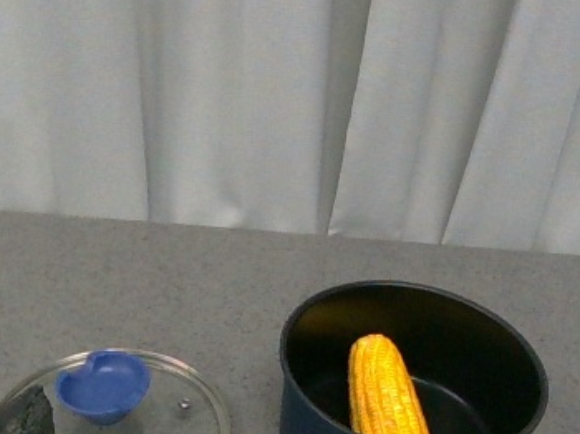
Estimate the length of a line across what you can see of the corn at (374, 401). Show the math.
Real size ≈ 4.1 cm
Edges: (351, 409), (413, 389)
Size in pixels = √((413 - 351)² + (409 - 389)²) = 65 px
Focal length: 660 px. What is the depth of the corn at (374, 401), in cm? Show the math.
Depth = focal length · real size / size in pixels = 660 · 4.1 / 65 = 41.6 cm
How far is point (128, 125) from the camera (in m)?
0.668
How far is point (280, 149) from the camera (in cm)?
66.7
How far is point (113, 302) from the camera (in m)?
0.600
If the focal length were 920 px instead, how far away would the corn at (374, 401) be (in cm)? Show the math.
Depth = focal length · real size / size in pixels = 920 · 4.1 / 65 = 58.0 cm
